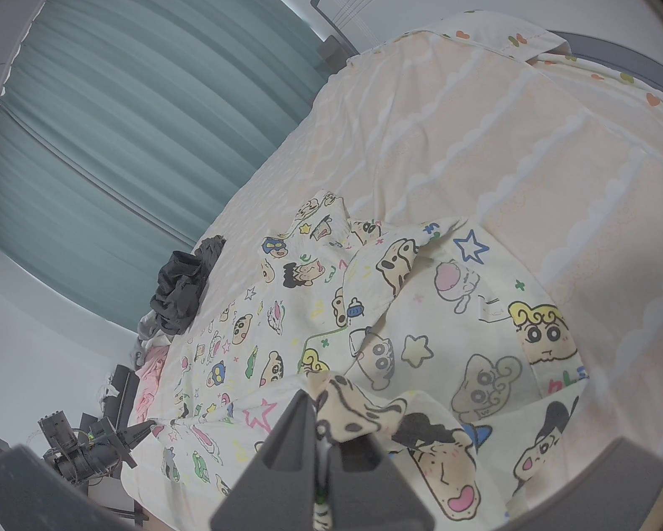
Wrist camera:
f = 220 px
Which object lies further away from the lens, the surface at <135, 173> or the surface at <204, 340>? The surface at <135, 173>
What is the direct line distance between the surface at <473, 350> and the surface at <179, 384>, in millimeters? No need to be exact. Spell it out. Five hundred sixty-two millimetres
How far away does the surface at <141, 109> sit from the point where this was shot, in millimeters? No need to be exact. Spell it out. Eight hundred ninety millimetres
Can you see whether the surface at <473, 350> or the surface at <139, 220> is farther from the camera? The surface at <139, 220>
